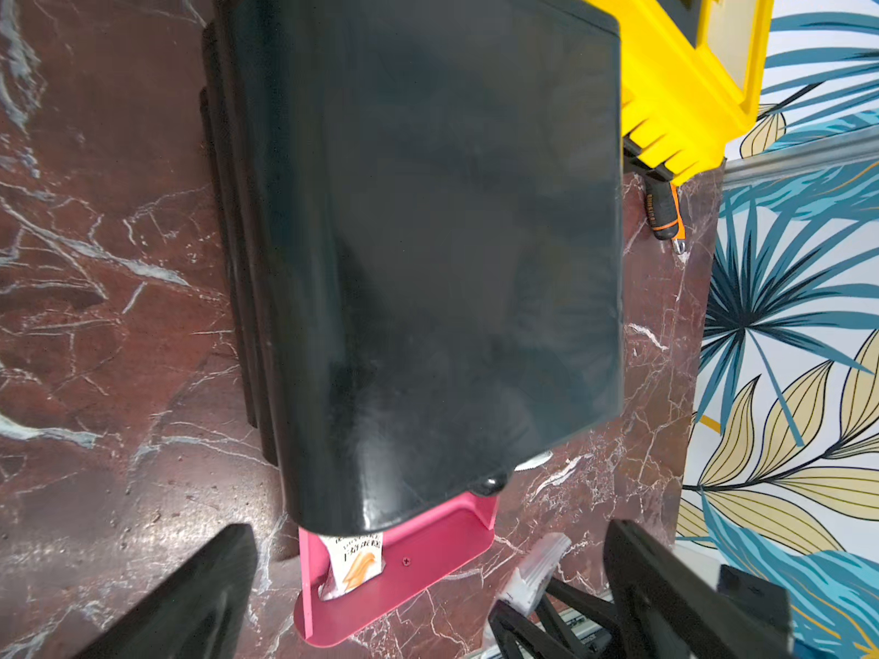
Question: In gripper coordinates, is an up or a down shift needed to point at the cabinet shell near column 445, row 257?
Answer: up

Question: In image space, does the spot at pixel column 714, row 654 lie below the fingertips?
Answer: yes

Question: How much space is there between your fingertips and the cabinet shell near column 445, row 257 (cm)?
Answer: 9

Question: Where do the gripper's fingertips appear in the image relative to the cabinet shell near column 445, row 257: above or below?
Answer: below

